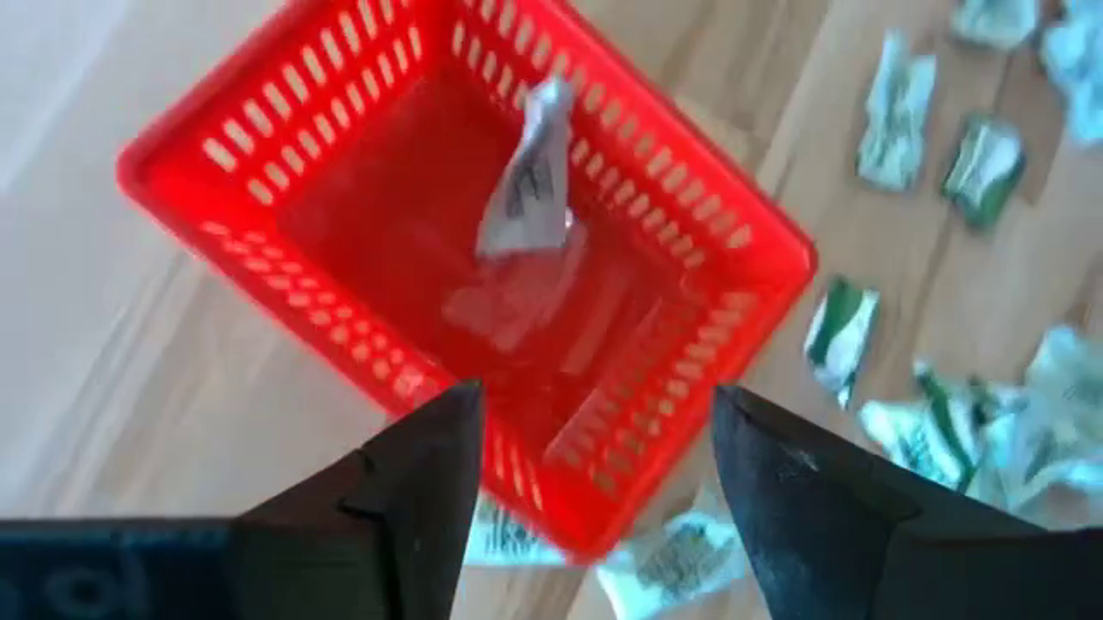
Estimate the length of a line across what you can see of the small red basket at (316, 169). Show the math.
Physical size ≈ 11.4 cm
Edges: (346, 376), (613, 51)
Size in the image = sqrt((613 - 346)^2 + (376 - 51)^2) = 421 px
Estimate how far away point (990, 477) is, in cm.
21.2
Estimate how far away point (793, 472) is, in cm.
7.8
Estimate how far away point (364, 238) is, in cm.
18.9
